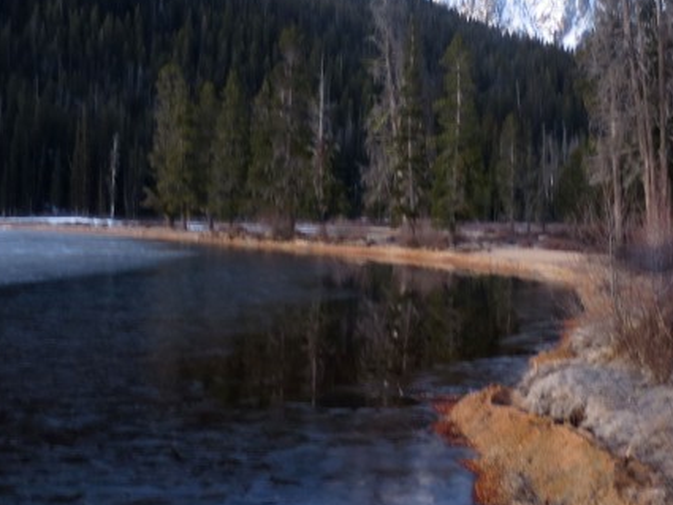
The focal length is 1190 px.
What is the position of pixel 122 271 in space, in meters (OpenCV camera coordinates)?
(-7.00, 0.57, 40.14)

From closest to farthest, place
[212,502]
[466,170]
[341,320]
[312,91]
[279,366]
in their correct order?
[212,502]
[279,366]
[341,320]
[466,170]
[312,91]

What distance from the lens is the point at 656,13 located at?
26061 mm

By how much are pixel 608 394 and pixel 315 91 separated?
68.2 m

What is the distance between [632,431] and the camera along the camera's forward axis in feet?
33.7

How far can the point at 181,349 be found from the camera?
67.0 feet

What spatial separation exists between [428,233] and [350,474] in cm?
4318

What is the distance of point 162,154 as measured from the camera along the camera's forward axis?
2970 inches

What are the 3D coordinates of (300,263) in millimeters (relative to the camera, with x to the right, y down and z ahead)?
(-1380, 394, 46948)

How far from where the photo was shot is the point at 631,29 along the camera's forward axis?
26.9 metres

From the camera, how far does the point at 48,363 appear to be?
61.0 ft

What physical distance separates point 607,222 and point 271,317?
415 inches

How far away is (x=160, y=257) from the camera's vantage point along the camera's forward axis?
50.2 m

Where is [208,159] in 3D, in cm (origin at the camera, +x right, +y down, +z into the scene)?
(-769, -571, 7251)

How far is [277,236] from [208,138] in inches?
531

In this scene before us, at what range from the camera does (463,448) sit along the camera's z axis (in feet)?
41.7

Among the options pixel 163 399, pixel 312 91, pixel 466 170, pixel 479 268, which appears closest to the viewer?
pixel 163 399

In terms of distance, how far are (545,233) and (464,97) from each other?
8.01 meters

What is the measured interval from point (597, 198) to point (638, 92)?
14494mm

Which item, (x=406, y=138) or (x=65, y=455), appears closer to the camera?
(x=65, y=455)

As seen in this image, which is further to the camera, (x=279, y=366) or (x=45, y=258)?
(x=45, y=258)

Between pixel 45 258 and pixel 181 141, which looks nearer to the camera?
pixel 45 258

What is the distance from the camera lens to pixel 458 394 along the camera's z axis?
1601cm
